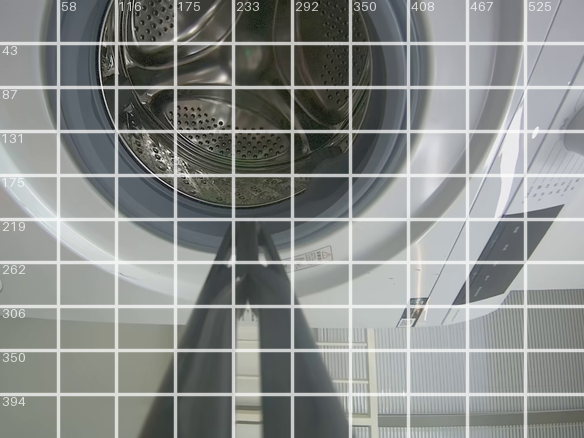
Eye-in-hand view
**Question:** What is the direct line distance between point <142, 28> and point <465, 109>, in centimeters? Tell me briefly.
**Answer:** About 59.1 centimeters, straight-line.

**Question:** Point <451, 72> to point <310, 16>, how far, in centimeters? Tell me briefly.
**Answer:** Estimated: 38.7 centimeters.

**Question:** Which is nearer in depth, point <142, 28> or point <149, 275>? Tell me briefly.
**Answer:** Should be point <149, 275>.

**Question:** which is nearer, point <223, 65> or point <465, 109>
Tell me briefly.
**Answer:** Point <465, 109> is closer to the camera.

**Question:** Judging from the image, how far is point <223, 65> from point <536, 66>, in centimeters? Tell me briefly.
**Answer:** They're about 51.9 centimeters apart.

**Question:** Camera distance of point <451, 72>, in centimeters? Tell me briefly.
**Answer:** Roughly 27.0 centimeters from the viewpoint.

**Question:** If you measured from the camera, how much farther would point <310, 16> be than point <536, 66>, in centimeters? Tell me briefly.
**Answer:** Close to 28.8 centimeters.

